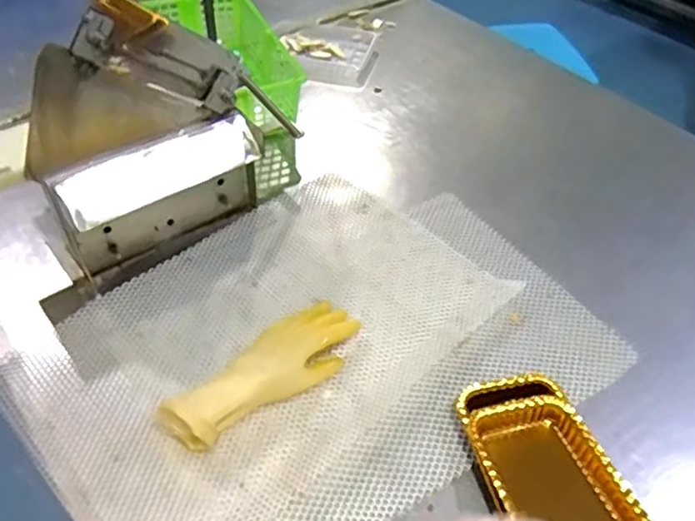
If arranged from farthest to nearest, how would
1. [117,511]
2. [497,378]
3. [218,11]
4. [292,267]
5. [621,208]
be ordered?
[218,11] > [621,208] > [292,267] > [497,378] > [117,511]

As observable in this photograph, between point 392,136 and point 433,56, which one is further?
point 433,56

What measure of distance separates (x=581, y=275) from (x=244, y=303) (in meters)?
0.46

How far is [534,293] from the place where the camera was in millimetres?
761

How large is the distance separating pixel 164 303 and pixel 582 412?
0.50 meters

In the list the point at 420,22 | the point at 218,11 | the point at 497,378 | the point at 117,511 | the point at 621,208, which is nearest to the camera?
the point at 117,511

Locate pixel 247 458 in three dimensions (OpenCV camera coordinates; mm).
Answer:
(-100, 200, 607)

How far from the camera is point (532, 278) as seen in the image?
78.2cm

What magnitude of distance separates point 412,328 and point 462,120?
46.6 cm

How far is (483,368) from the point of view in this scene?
0.69m

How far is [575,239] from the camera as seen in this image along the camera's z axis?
2.870 feet

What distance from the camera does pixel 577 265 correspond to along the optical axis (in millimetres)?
851

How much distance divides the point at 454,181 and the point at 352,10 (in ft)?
1.87

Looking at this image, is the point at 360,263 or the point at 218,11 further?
the point at 218,11

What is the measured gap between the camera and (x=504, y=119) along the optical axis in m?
1.04

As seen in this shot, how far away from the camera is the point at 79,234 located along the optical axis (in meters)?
0.70

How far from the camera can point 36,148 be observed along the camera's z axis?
0.64 m

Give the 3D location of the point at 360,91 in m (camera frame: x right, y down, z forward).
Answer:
(0.023, -0.301, 1.078)

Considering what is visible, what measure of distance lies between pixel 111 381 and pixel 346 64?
746 millimetres

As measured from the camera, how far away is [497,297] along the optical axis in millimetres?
756

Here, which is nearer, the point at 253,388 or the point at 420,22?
the point at 253,388

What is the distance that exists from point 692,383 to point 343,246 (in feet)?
1.49

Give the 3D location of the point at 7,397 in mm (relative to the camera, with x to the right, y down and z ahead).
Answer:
(-368, 148, 654)
